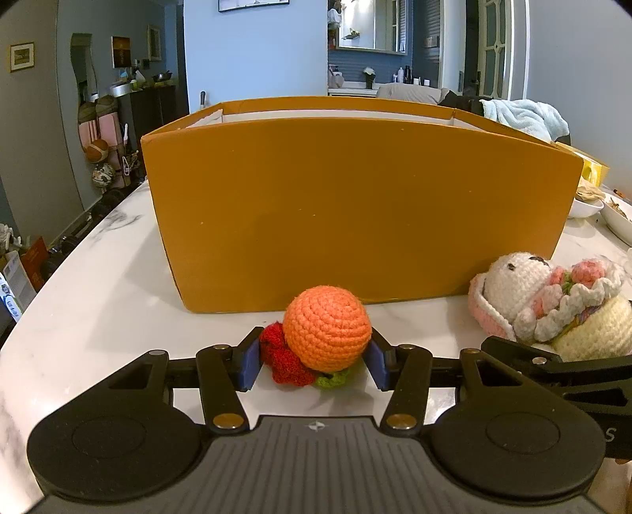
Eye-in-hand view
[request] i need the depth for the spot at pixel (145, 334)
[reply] 16.3 centimeters
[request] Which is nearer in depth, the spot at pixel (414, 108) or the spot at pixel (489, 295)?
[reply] The spot at pixel (489, 295)
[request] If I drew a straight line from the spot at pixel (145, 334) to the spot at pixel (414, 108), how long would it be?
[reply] 33.6 centimeters
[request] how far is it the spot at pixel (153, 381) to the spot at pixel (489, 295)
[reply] 17.5 centimeters
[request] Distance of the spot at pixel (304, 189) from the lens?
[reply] 13.7 centimeters
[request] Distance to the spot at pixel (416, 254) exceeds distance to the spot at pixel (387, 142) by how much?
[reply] 4.1 centimeters
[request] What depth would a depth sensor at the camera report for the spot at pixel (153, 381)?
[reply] 7.2 centimeters
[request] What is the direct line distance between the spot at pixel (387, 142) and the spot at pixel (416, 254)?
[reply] 7.0 centimeters
